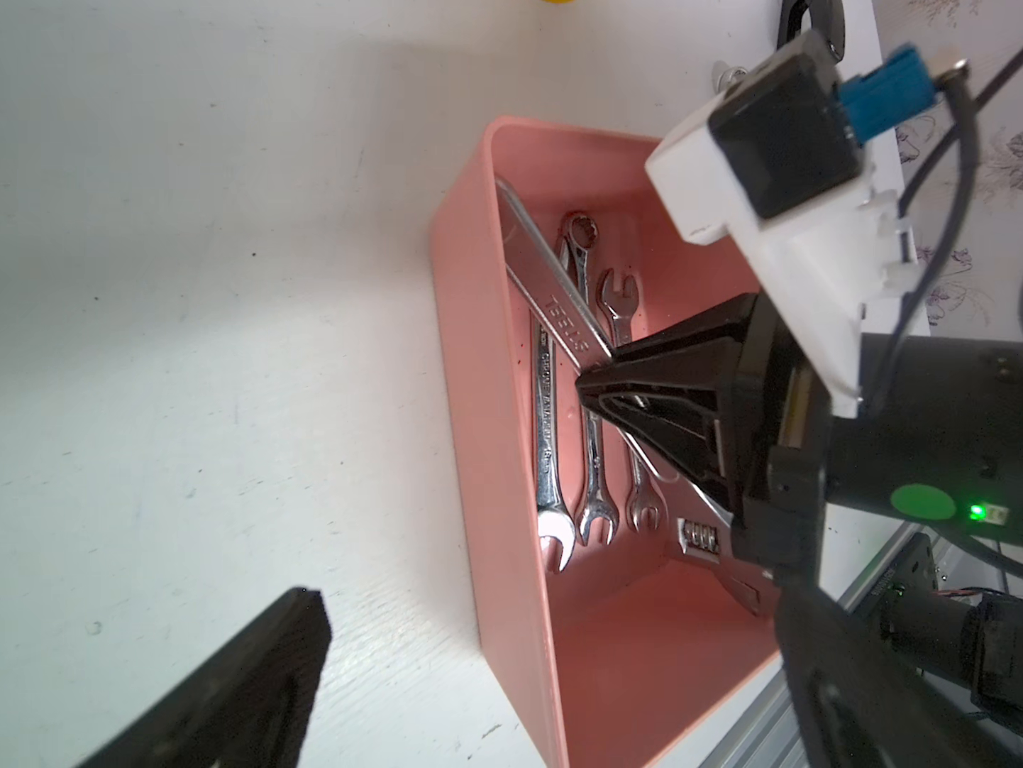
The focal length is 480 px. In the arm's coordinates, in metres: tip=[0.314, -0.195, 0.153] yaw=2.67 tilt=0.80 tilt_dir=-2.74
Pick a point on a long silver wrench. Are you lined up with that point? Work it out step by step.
Long silver wrench: at (556, 302)
Where the gripper would land if lowered vertically: (381, 487)
Offset right in the picture ~ 0.061 m
Offset up in the picture ~ 0.077 m
Picture right, in the arm's axes = (cos(yaw), sin(yaw)) = (cos(2.67), sin(2.67)) = (-0.891, 0.454)
Picture up, in the arm's axes = (-sin(yaw), cos(yaw)) = (-0.454, -0.891)
Move = offset right * picture right + offset up * picture up = 0.061 * (-0.891, 0.454) + 0.077 * (-0.454, -0.891) = (-0.089, -0.041) m
Goal = tip + move = (0.314, -0.195) + (-0.089, -0.041) = (0.225, -0.236) m
Distance to move = sqrt((-0.089)**2 + (-0.041)**2) = 0.098 m
Lined up (within 0.02 m)? 0.098 >= 0.02, so no
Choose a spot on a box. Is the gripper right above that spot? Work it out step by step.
Box: at (463, 387)
Where the gripper would land if lowered vertically: (381, 487)
Offset right in the picture ~ 0.027 m
Offset up in the picture ~ 0.041 m
Picture right, in the arm's axes = (cos(yaw), sin(yaw)) = (cos(2.67), sin(2.67)) = (-0.891, 0.454)
Picture up, in the arm's axes = (-sin(yaw), cos(yaw)) = (-0.454, -0.891)
Move = offset right * picture right + offset up * picture up = 0.027 * (-0.891, 0.454) + 0.041 * (-0.454, -0.891) = (-0.043, -0.024) m
Goal = tip + move = (0.314, -0.195) + (-0.043, -0.024) = (0.271, -0.219) m
Distance to move = sqrt((-0.043)**2 + (-0.024)**2) = 0.049 m
Lined up (within 0.02 m)? 0.049 >= 0.02, so no
